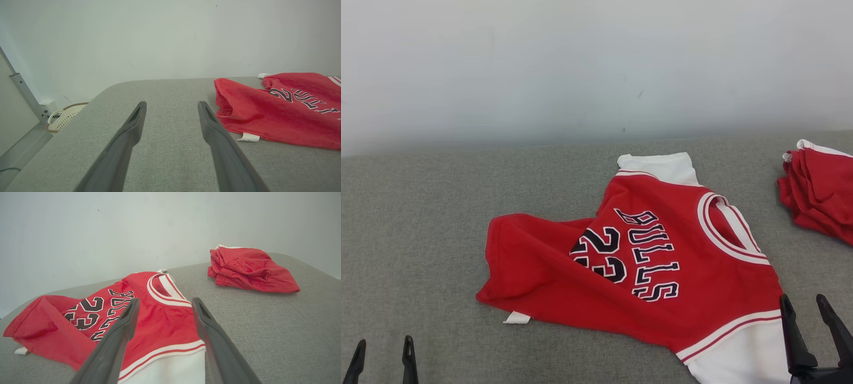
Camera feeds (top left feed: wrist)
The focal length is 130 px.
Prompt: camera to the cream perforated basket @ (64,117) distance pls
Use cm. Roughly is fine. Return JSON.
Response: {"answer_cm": 69}

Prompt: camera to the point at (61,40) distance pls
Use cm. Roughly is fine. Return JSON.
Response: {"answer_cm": 59}

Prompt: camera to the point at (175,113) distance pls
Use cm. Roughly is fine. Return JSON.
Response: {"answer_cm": 28}

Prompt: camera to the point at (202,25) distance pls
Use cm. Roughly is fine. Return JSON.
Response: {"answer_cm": 52}

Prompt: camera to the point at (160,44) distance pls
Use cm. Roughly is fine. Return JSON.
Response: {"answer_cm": 56}

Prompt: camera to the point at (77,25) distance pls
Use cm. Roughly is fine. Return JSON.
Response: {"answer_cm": 55}

